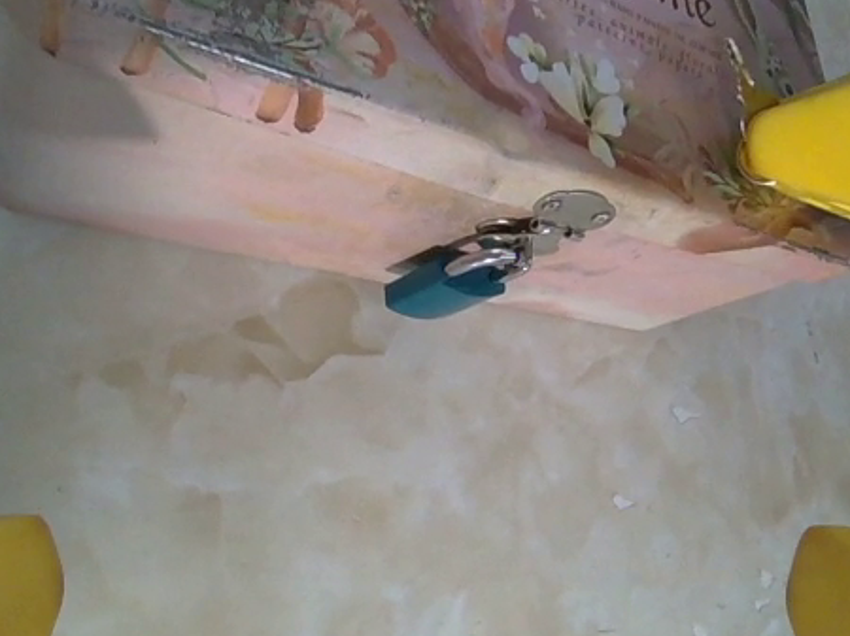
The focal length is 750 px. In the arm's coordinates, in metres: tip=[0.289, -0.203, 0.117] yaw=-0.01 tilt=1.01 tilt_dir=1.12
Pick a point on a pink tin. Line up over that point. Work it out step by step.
Pink tin: pixel (299, 170)
Going straight down, the gripper lands at: (170, 583)
Error right in the image ≈ -0.005 m (measured in the arm's xy plane; from this camera angle, the point appears right of the landing spot)
Error up in the image ≈ 0.078 m
Image right, in the arm's axes = (cos(yaw), sin(yaw)) = (cos(-0.01), sin(-0.01)) = (1.000, -0.010)
Image up, in the arm's axes = (-sin(yaw), cos(yaw)) = (0.010, 1.000)
Move = error right × image right + error up × image up = -0.005 × (1.000, -0.010) + 0.078 × (0.010, 1.000) = (-0.004, 0.078) m
New position = tip + move = (0.289, -0.203) + (-0.004, 0.078) = (0.285, -0.125) m
Length of the move = √((-0.004)² + 0.078²) = 0.078 m
Lined up to begin with (within 0.02 m)? 0.078 ≥ 0.02, so no
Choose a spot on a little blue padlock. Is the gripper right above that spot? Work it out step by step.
Little blue padlock: pixel (444, 284)
Going straight down, the gripper lands at: (170, 583)
Error right in the image ≈ 0.048 m
Error up in the image ≈ 0.073 m
Image right, in the arm's axes = (cos(yaw), sin(yaw)) = (cos(-0.01), sin(-0.01)) = (1.000, -0.010)
Image up, in the arm's axes = (-sin(yaw), cos(yaw)) = (0.010, 1.000)
Move = error right × image right + error up × image up = 0.048 × (1.000, -0.010) + 0.073 × (0.010, 1.000) = (0.049, 0.073) m
New position = tip + move = (0.289, -0.203) + (0.049, 0.073) = (0.338, -0.130) m
Length of the move = √(0.049² + 0.073²) = 0.088 m
Lined up (within 0.02 m)? 0.088 ≥ 0.02, so no
